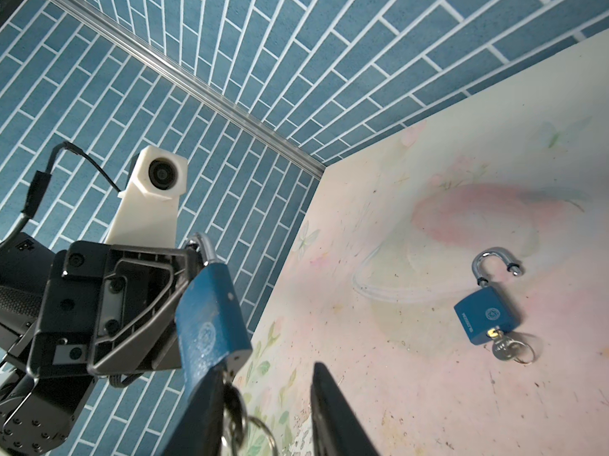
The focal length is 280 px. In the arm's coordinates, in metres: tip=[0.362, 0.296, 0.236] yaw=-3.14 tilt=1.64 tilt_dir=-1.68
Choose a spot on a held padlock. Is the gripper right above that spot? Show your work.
Held padlock: pixel (210, 322)
Going straight down, the gripper lands at: (259, 378)
Error right in the image ≈ 0.005 m (measured parallel to the ground, though from here the point appears left of the landing spot)
Error up in the image ≈ 0.007 m
Image right, in the arm's axes = (cos(yaw), sin(yaw)) = (cos(-3.14), sin(-3.14)) = (-1.000, -0.002)
Image up, in the arm's axes = (-sin(yaw), cos(yaw)) = (0.002, -1.000)
Move = error right × image right + error up × image up = 0.005 × (-1.000, -0.002) + 0.007 × (0.002, -1.000) = (-0.005, -0.007) m
Goal = tip + move = (0.362, 0.296) + (-0.005, -0.007) = (0.357, 0.289) m
Length of the move = √((-0.005)² + (-0.007)²) = 0.009 m
Lined up (within 0.02 m)? 0.009 < 0.02, so yes
